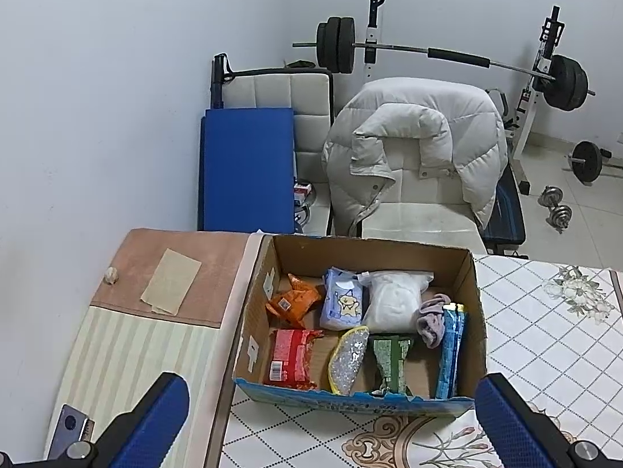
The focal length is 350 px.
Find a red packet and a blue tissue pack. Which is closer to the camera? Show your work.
Red packet: pixel (290, 357), depth ≈ 51.2 cm
Blue tissue pack: pixel (343, 297), depth ≈ 57.4 cm
Depths: 51.2 < 57.4
Closer: red packet
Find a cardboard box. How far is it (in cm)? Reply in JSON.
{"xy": [473, 296], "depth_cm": 50.7}
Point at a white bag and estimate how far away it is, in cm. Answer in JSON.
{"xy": [393, 297], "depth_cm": 54.3}
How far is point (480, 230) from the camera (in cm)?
112.5
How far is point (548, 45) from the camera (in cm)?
131.1
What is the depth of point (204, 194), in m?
1.038
